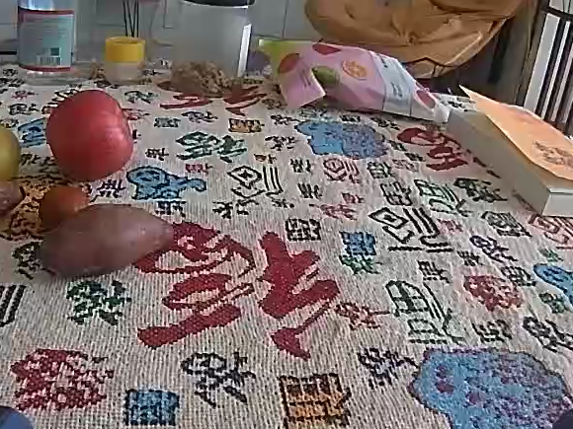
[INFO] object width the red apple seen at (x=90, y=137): 2.3 inches
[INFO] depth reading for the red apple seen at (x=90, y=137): 15.8 inches
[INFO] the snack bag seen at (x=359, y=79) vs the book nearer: the book
